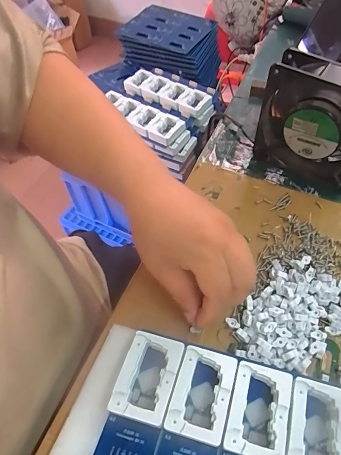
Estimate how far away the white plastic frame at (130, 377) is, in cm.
24.0
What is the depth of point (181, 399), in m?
0.226
